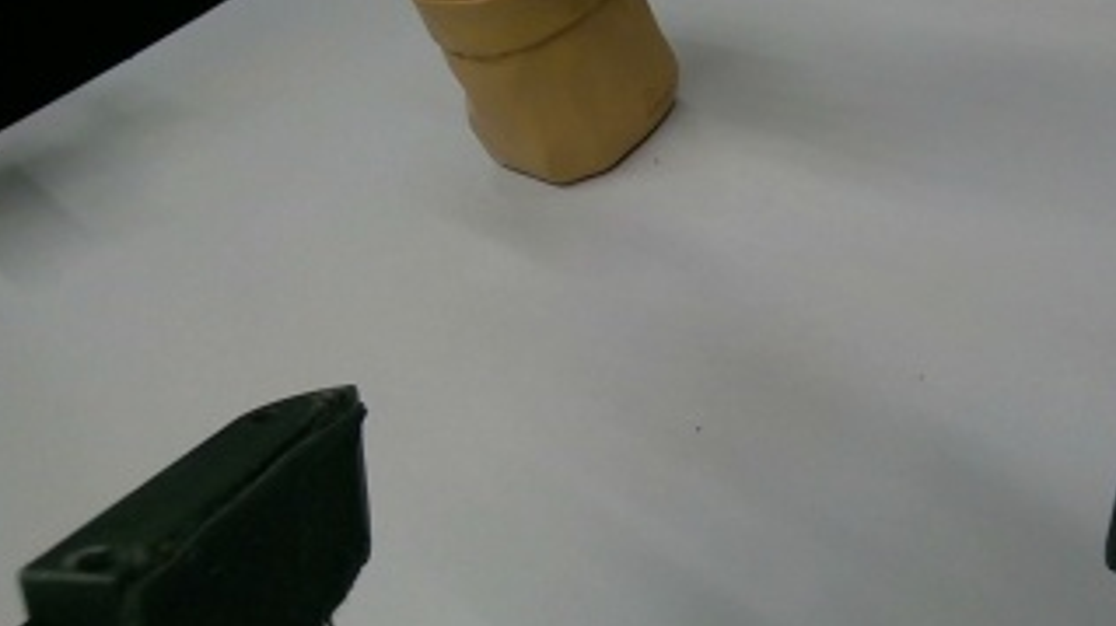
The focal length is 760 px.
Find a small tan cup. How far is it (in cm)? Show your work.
Location: (554, 47)
Opposite edges: (465, 87), (646, 4)
Size in pixels = sqrt((646 - 465)^2 + (87 - 4)^2) = 199 px
True size ≈ 7.2 cm
Depth = focal length * true size / size in pixels = 760 * 7.2 / 199 = 27.5 cm
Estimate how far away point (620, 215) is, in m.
0.278
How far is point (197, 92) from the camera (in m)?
0.457
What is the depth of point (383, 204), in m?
0.324
